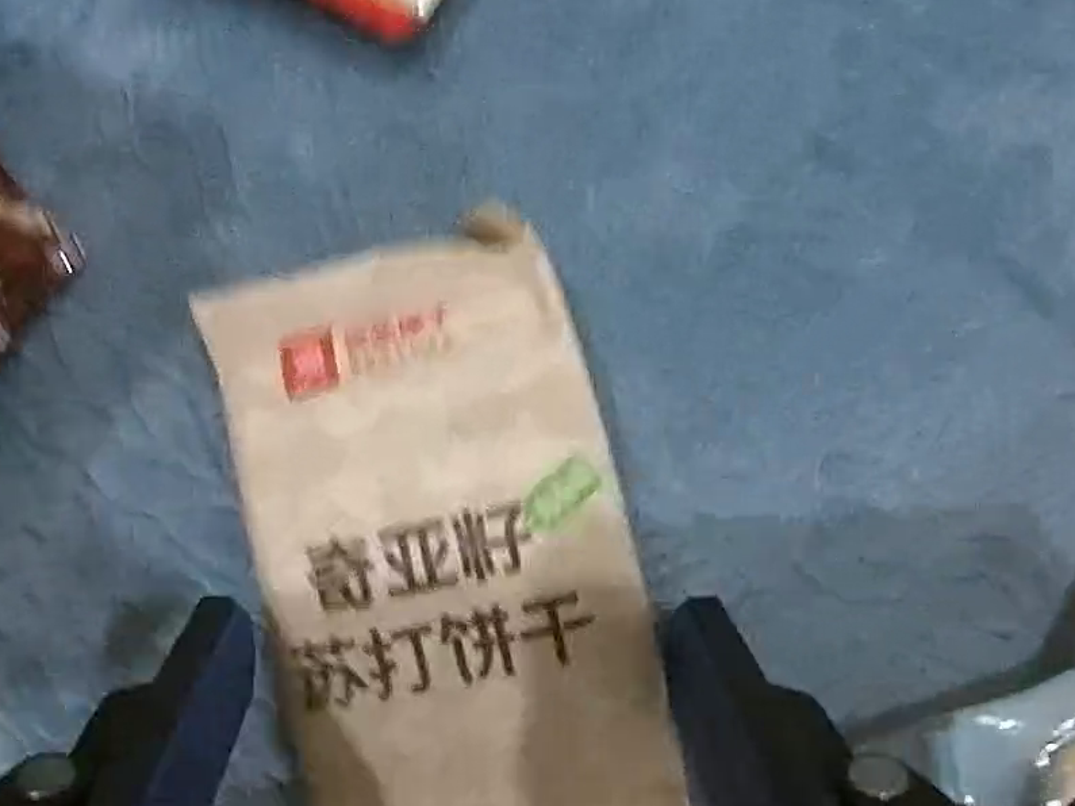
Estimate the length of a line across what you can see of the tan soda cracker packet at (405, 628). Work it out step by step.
Real span ≈ 5.6 cm
Edge pixels: (277, 661), (639, 569)
Span in the image = √((639 - 277)² + (661 - 569)²) = 374 px
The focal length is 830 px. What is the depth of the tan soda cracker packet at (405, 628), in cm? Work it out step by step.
Distance = focal length · real span / span in the image = 830 · 5.6 / 374 = 12.4 cm
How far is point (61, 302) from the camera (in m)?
0.15
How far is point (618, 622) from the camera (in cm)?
11.5
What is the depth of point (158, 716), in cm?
8.3
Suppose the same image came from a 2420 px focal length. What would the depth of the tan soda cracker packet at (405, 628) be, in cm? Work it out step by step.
Distance = focal length · real span / span in the image = 2420 · 5.6 / 374 = 36.2 cm
